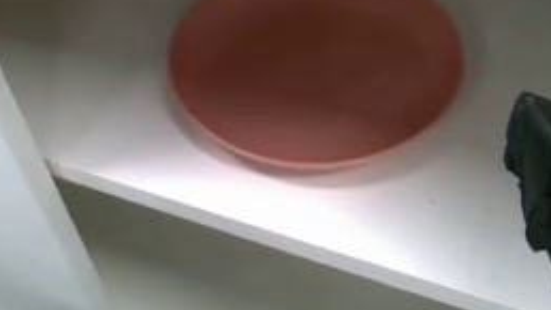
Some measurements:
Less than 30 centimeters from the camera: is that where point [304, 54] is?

No.

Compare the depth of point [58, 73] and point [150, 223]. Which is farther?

Point [150, 223].

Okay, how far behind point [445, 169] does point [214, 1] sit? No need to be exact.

Approx. 6 centimeters.

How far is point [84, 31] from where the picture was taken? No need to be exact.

Approx. 41 centimeters.

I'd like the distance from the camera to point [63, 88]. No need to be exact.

Approx. 39 centimeters.

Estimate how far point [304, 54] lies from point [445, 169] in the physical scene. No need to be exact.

Approx. 10 centimeters.

